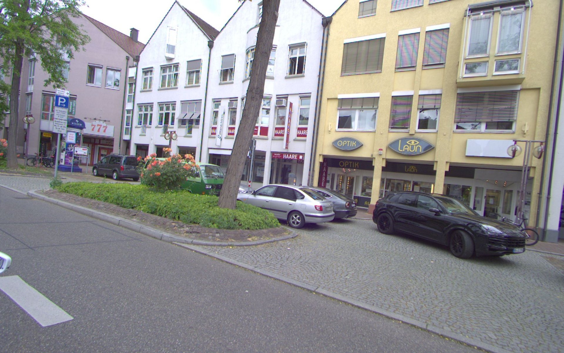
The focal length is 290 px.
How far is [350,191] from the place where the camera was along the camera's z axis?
24004mm

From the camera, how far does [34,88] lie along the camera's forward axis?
30.6 meters

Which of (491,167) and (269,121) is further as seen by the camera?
(269,121)

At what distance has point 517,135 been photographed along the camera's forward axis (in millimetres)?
13664

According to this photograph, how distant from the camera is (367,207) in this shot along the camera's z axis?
19532 mm

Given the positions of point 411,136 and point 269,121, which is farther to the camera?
point 269,121

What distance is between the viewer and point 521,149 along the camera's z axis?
1354cm

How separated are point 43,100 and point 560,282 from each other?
41735 millimetres

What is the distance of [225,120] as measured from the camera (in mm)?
23016

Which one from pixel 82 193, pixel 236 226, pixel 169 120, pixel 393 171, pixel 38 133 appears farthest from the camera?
pixel 38 133

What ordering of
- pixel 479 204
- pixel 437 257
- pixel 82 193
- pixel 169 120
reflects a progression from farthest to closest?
pixel 169 120, pixel 479 204, pixel 82 193, pixel 437 257

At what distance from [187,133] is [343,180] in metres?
14.0

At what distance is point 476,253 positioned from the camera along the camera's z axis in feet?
30.3

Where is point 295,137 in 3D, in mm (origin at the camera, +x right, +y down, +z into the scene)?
(858, -3085, 19788)

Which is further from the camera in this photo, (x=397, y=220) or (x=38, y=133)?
(x=38, y=133)

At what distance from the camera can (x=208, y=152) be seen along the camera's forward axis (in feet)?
78.8

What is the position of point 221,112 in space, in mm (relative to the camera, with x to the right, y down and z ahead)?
(-4872, -5420, 22729)

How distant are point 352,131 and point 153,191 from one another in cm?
1253

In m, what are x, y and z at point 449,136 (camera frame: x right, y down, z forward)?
(8.58, -2.38, 14.98)

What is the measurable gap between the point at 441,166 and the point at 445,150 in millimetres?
846

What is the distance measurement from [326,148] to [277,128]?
13.7 ft

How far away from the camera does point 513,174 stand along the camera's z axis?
50.7 ft

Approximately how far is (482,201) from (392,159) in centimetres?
551
